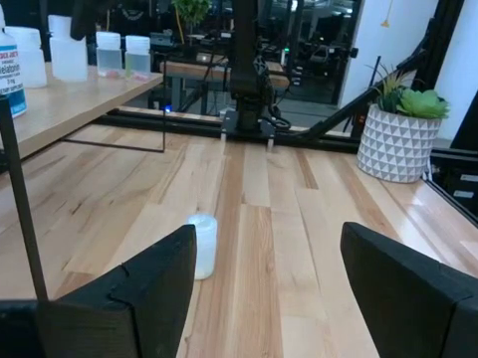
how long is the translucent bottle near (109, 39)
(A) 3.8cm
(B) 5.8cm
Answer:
(B)
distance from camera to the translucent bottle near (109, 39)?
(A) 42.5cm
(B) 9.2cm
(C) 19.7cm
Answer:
(A)
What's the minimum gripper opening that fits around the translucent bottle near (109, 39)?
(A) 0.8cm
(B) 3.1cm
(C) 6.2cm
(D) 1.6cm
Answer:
(B)
